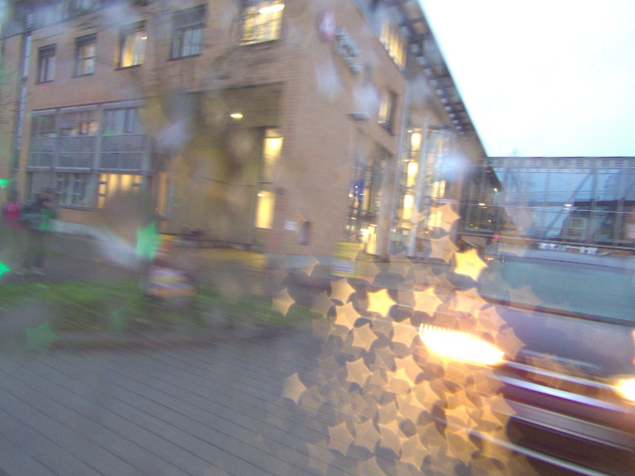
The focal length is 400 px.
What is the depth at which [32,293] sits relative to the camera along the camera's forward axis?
20.2 ft

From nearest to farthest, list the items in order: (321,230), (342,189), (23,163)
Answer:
(321,230)
(342,189)
(23,163)

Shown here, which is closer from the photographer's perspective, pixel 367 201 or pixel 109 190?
pixel 109 190

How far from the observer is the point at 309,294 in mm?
9538

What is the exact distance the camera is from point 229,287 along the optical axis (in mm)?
9093

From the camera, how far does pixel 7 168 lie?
938 inches

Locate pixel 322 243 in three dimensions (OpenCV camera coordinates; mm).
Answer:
(211, 241, 17055)

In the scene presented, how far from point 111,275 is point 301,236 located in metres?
7.87

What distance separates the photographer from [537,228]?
41398 millimetres

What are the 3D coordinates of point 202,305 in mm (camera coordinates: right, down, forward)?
(-1980, 1122, 6846)

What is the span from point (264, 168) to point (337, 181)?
4.94 meters

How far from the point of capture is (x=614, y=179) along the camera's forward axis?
44.6 ft

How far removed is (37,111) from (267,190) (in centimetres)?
1447

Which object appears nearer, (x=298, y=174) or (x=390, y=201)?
(x=298, y=174)

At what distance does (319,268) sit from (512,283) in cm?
1147

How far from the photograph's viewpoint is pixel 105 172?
1919cm

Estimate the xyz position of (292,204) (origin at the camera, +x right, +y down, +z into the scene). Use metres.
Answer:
(-0.93, -1.16, 14.61)

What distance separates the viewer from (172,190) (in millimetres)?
18265

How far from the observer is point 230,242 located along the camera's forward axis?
21.5m

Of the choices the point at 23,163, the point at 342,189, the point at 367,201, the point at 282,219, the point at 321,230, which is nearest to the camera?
the point at 282,219

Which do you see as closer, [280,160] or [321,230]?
[280,160]

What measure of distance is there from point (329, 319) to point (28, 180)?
2379 cm

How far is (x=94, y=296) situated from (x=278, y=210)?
27.7ft
